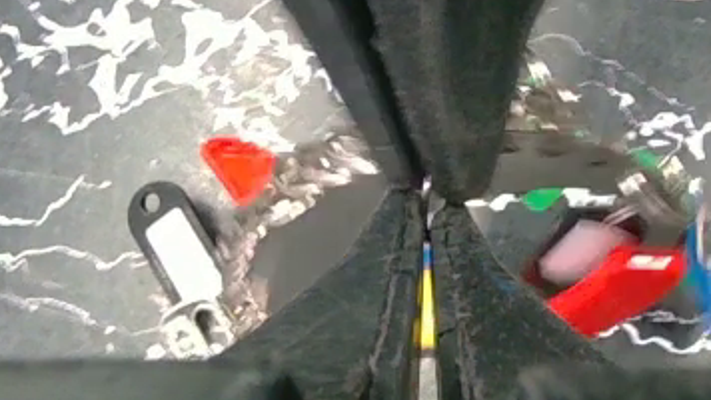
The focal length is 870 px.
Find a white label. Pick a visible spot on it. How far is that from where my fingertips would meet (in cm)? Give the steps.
Where the fingertips would meet: at (425, 205), depth ≈ 14.9 cm
White label: at (176, 245), depth ≈ 27.4 cm
Ahead = object depth − fingertip depth = 27.4 − 14.9 = 12.5 cm
Right of the fingertips ≈ -8.1 cm
Down from the fingertips ≈ 2.7 cm
Total distance = √(ahead² + right² + down²) = √(12.5² + (-8.1)² + 2.7²) = 15.1 cm
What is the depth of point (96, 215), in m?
0.282
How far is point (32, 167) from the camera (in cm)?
29.3
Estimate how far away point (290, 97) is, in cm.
28.5
